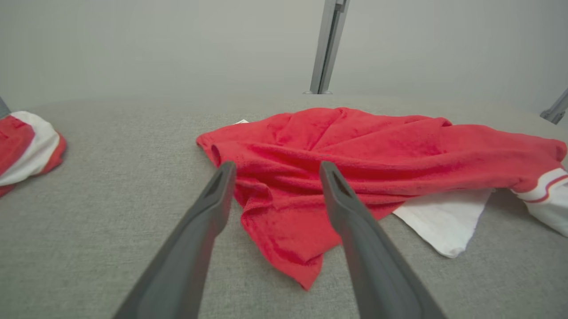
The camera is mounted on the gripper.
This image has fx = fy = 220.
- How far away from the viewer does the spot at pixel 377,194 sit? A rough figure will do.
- The distance between the camera and the spot at pixel 377,194 comes out to 20 centimetres.
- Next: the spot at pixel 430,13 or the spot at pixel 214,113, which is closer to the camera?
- Looking at the spot at pixel 430,13 and the spot at pixel 214,113, what sits nearer the lens is the spot at pixel 214,113.
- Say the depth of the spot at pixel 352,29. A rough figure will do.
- The depth of the spot at pixel 352,29 is 60 centimetres.
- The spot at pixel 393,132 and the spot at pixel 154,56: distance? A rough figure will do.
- The spot at pixel 393,132 and the spot at pixel 154,56 sit about 64 centimetres from each other.
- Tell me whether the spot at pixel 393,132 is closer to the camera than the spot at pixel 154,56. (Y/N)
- Y
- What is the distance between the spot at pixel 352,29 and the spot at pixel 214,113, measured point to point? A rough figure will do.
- Taking depth into account, the spot at pixel 352,29 and the spot at pixel 214,113 are 50 centimetres apart.
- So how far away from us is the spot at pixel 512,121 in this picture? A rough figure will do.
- The distance between the lens and the spot at pixel 512,121 is 39 centimetres.
